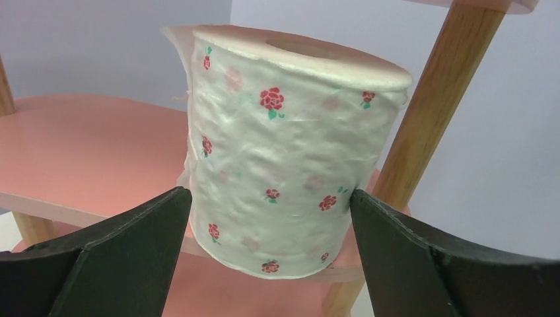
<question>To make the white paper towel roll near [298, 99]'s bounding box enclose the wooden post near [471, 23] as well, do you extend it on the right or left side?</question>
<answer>right</answer>
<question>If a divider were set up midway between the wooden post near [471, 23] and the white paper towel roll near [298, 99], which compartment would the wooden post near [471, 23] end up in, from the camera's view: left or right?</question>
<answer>right</answer>
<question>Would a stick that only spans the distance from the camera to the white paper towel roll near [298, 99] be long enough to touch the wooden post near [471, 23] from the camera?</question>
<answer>no</answer>
